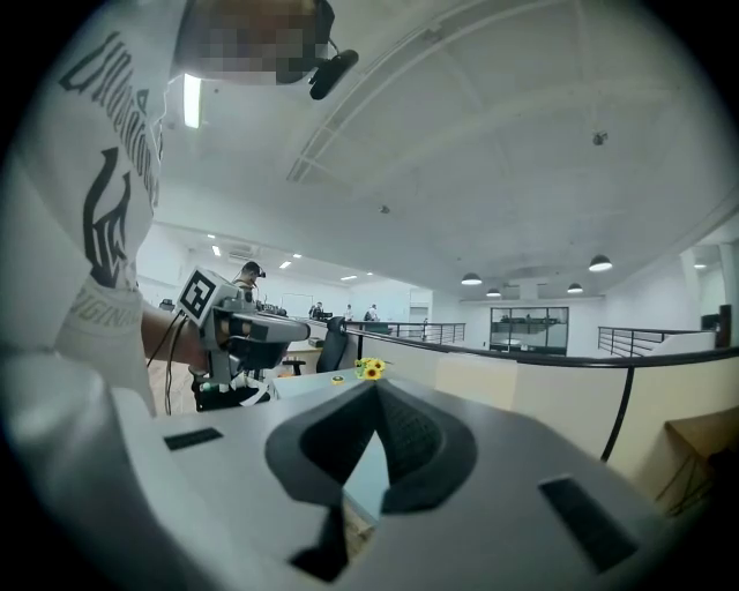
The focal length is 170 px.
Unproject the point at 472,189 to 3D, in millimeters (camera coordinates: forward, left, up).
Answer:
(2717, -1771, 1894)

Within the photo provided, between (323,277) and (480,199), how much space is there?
5.612 meters

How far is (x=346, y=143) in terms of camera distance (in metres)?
2.094

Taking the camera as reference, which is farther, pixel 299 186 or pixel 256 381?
pixel 299 186

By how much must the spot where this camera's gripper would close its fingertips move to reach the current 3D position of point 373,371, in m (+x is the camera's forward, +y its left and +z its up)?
(0.859, 0.016, -0.415)

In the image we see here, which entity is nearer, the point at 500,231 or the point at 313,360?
the point at 313,360

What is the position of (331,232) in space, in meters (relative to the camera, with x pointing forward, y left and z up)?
(3.193, 0.877, 1.143)

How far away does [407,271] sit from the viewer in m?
4.583

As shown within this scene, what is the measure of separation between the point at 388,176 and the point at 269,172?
2.060 metres

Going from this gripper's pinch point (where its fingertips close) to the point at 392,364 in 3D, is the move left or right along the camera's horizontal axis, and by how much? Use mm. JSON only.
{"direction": "right", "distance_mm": 119}

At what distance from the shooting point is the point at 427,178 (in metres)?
2.675

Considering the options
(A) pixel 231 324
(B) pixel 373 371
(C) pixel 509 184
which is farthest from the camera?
(C) pixel 509 184

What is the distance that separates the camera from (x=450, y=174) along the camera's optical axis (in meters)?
2.507

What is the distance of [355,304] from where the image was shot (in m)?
6.686

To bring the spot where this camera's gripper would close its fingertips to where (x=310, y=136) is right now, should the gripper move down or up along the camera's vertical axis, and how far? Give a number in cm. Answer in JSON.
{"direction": "up", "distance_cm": 208.1}

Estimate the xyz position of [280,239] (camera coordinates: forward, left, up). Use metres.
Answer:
(2.606, 1.624, 0.871)

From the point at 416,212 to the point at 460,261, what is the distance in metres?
2.745

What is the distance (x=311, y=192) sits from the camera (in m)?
2.828

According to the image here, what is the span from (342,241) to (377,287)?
3.604m

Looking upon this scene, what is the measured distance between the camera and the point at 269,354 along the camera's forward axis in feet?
0.777

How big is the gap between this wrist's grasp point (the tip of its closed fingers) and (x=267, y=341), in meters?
0.160

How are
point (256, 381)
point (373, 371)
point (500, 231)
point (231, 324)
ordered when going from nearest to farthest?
point (231, 324), point (373, 371), point (256, 381), point (500, 231)

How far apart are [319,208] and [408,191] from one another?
1.722 meters

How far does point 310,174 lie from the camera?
2645mm

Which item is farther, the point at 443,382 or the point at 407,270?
the point at 407,270

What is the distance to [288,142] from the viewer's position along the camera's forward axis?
1841mm

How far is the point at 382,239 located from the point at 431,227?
4.126 feet
